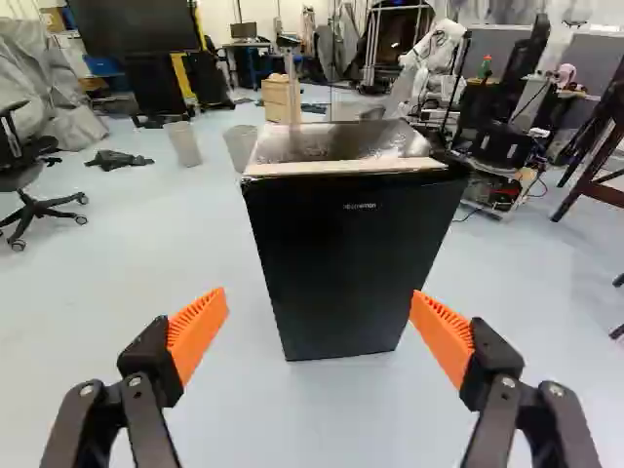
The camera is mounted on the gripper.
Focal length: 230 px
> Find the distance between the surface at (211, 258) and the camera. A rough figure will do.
144 centimetres
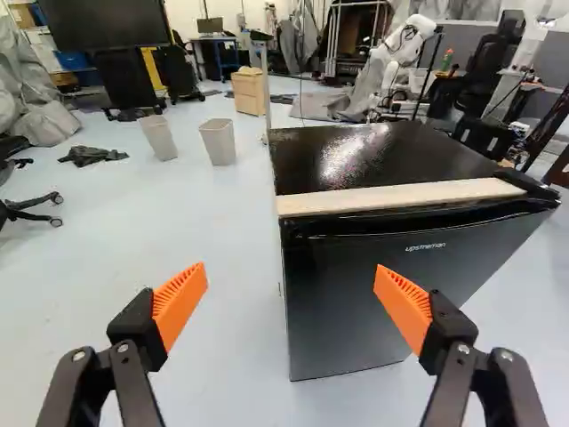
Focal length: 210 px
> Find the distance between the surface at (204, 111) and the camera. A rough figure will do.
385 centimetres
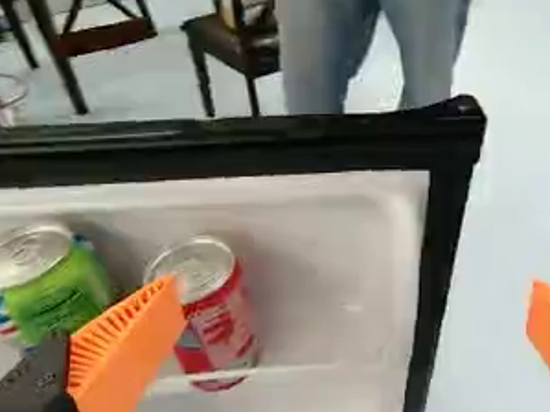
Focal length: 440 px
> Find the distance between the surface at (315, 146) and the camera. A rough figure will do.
27 centimetres
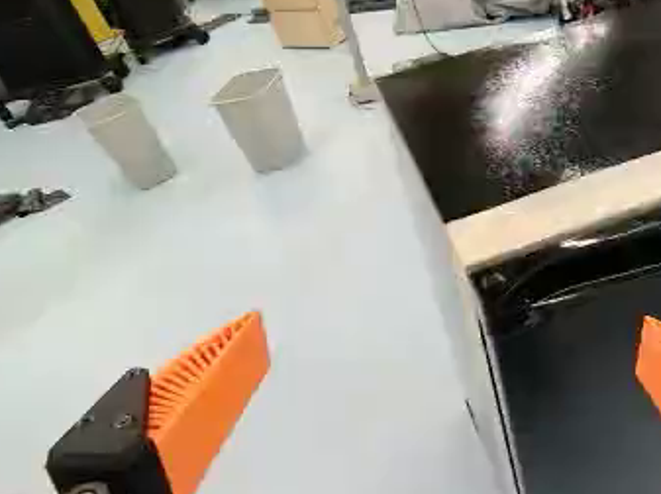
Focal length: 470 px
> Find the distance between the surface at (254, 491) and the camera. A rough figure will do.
115 centimetres
